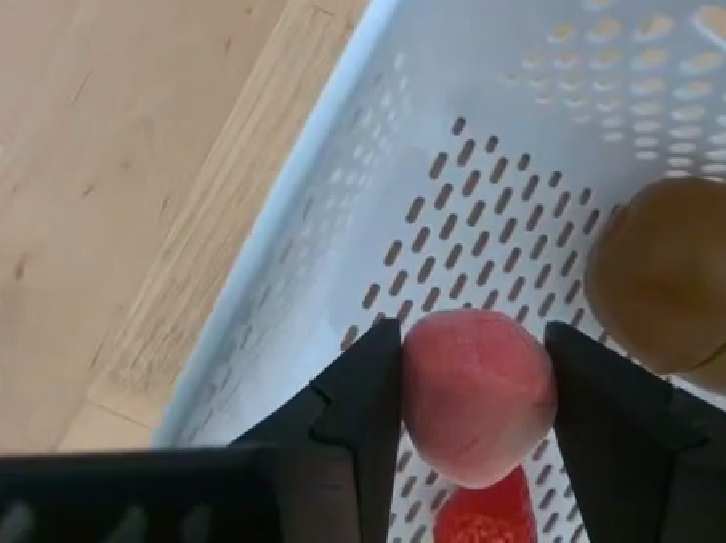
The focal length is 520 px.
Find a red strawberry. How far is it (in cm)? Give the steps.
Location: (486, 516)
Edges: (444, 504), (529, 504)
Apparent size = 529 - 444 = 85 px
True size ≈ 2.6 cm
Distance from the camera = focal length · true size / apparent size = 520 · 2.6 / 85 = 15.9 cm
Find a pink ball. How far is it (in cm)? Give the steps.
Location: (479, 385)
Edges: (479, 311), (479, 487)
Apparent size = 487 - 311 = 176 px
True size ≈ 3.3 cm
Distance from the camera = focal length · true size / apparent size = 520 · 3.3 / 176 = 9.8 cm
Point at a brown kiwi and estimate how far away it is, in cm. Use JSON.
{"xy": [721, 284], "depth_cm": 12.1}
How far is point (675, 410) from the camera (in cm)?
6.7
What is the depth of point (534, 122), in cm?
15.1
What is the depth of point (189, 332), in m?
0.155
